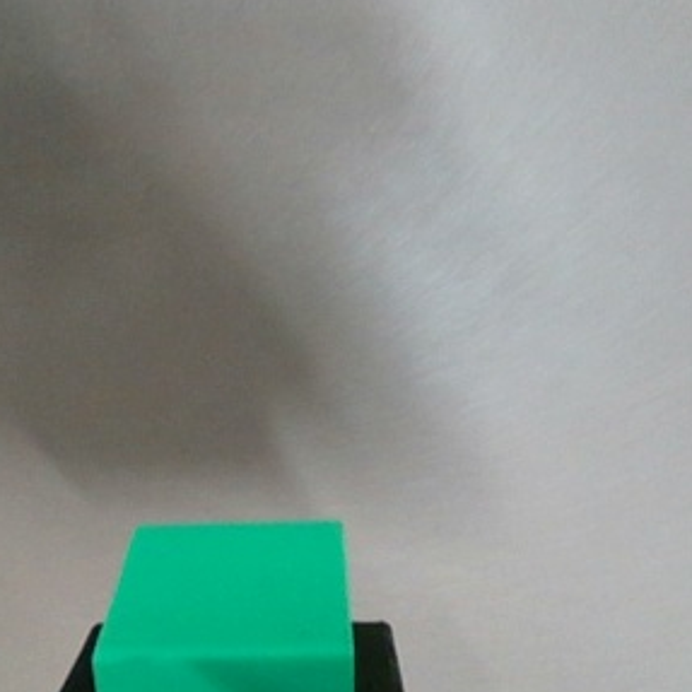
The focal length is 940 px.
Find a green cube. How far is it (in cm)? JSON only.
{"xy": [230, 676], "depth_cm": 12.6}
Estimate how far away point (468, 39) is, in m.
0.191
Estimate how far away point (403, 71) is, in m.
0.193
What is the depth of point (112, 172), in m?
0.198
